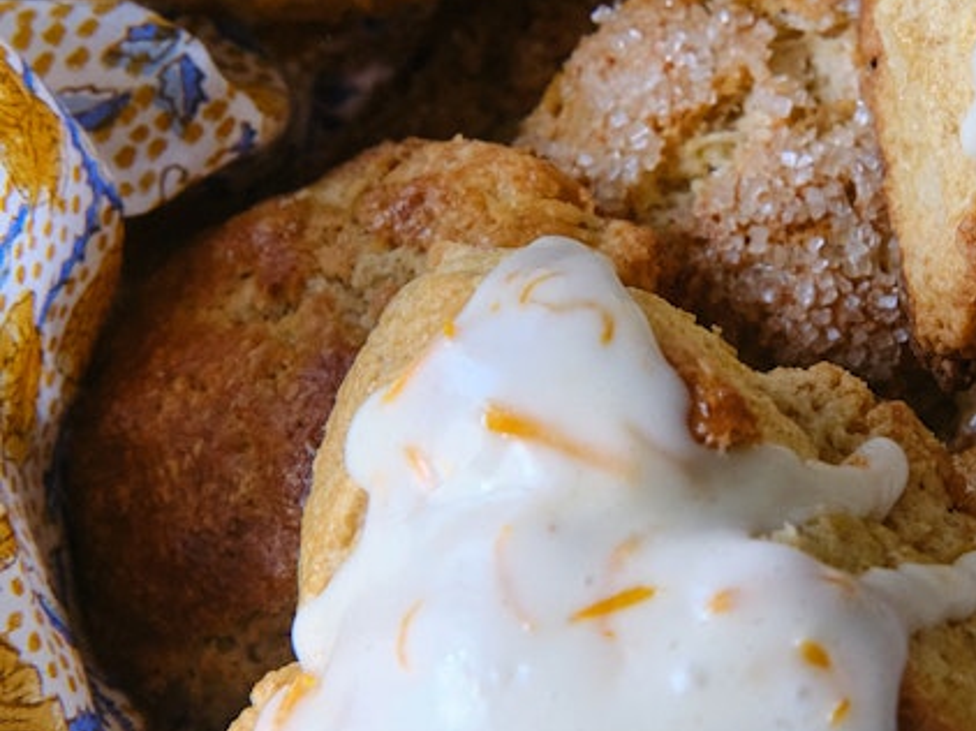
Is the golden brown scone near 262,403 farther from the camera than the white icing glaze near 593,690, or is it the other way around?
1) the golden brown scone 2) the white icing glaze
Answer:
1
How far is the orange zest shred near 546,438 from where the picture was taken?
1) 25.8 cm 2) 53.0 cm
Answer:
1
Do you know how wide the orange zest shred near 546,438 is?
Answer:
0.2 cm
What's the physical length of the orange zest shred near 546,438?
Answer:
1.4 cm
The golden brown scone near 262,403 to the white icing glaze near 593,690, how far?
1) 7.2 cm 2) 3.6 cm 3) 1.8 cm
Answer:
1
